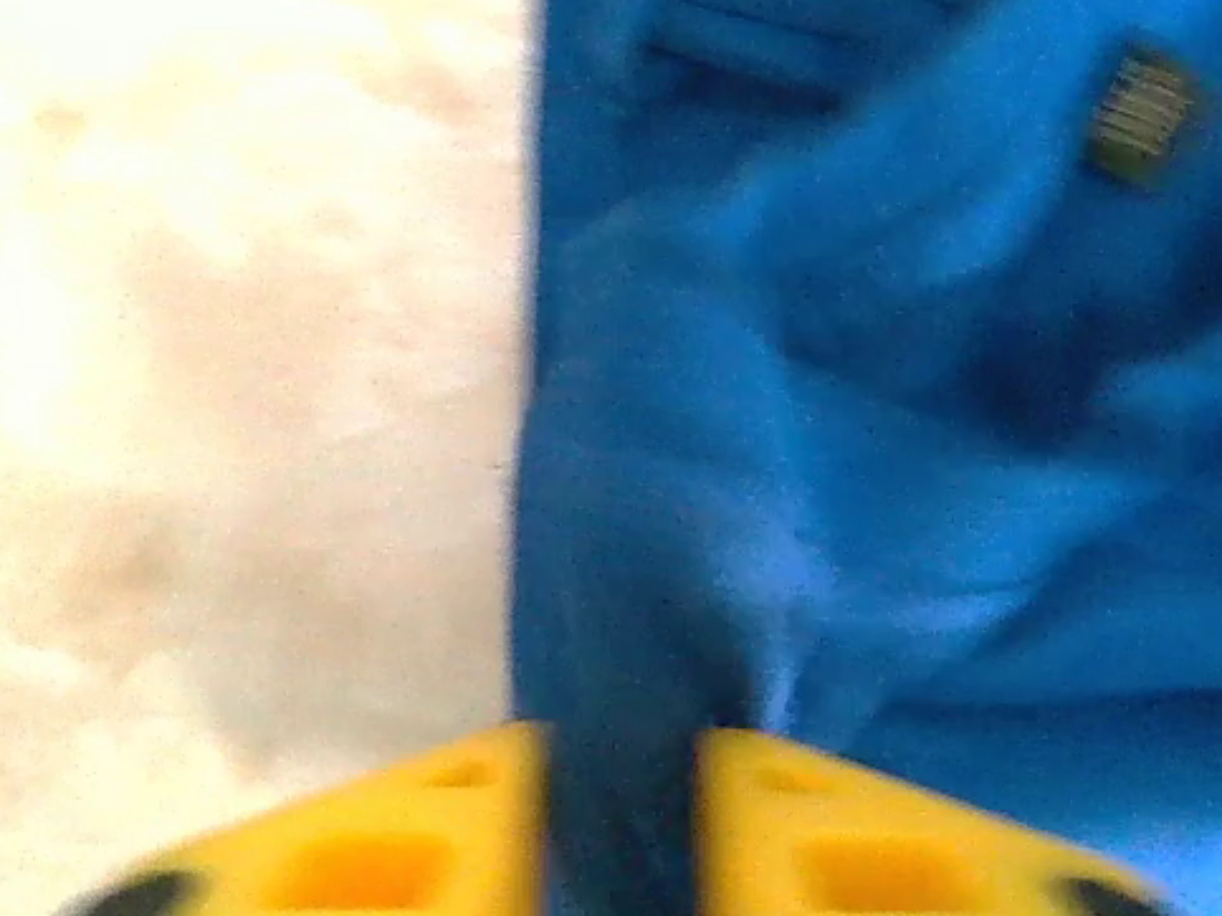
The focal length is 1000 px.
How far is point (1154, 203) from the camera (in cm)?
16.3
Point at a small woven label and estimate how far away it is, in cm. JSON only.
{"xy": [1139, 112], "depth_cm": 16.2}
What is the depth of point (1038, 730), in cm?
14.4
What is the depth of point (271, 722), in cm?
16.2
